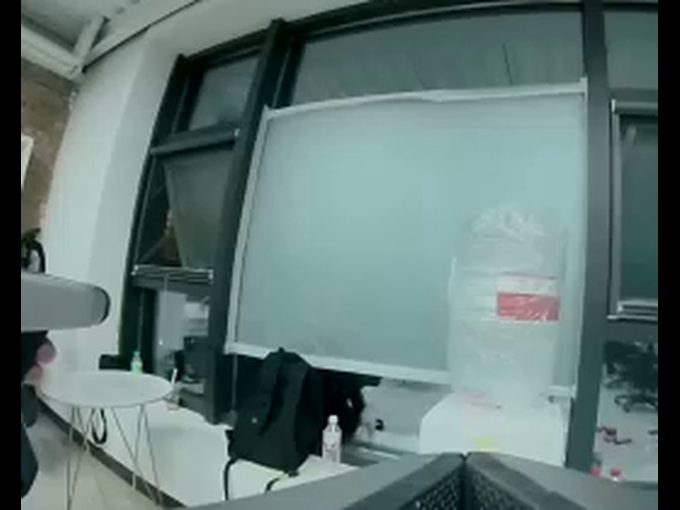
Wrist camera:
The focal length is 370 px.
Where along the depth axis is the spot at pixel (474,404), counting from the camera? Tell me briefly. Roughly 0.70 metres.
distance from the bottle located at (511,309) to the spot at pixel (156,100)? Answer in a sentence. That's roughly 2.70 metres.
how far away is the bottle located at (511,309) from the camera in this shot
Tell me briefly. 0.67 metres.
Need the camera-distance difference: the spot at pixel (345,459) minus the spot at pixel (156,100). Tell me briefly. Something like -1.08 metres.
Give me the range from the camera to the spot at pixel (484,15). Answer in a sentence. The depth is 1.51 metres.
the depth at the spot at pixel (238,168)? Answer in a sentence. It's roughly 1.94 metres from the lens.
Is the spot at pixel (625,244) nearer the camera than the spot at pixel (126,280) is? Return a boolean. true
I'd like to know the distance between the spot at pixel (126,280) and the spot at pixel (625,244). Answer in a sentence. The distance is about 2.71 metres.
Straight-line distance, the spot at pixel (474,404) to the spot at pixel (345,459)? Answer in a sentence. It comes to 0.92 metres.
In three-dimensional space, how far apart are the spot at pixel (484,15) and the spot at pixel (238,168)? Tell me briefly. 1.43 metres
